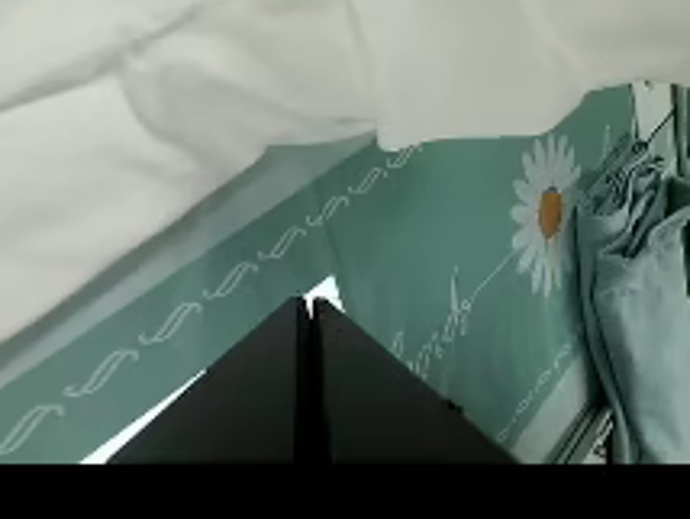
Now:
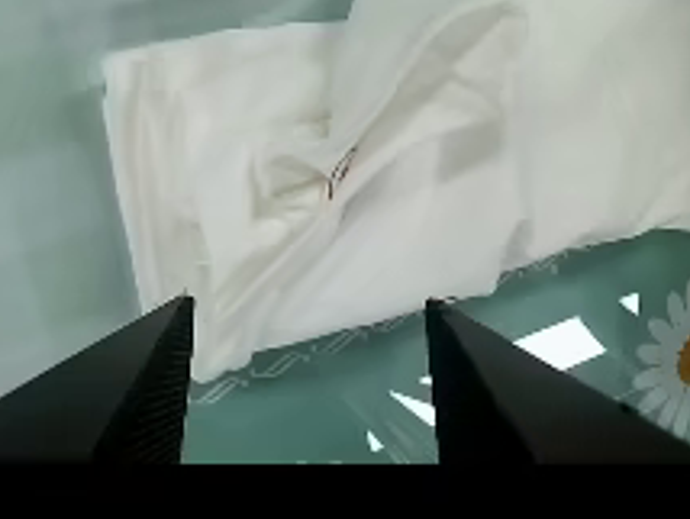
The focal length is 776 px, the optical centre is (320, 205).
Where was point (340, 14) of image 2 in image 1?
out of view
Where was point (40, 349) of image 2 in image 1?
out of view
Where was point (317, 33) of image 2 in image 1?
out of view
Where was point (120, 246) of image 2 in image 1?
out of view
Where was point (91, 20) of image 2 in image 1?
out of view
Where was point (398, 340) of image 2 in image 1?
out of view
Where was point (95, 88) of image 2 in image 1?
out of view
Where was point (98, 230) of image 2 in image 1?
out of view
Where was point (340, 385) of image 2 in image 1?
out of view
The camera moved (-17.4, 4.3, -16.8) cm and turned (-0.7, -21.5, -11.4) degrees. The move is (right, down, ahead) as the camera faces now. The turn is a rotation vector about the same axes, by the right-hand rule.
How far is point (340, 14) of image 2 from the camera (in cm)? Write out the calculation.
Match in image 1: out of view, so can't triangulate
Estimated depth: about 37.5 cm
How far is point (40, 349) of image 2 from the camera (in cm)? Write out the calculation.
Match in image 1: out of view, so can't triangulate
Estimated depth: about 34.5 cm
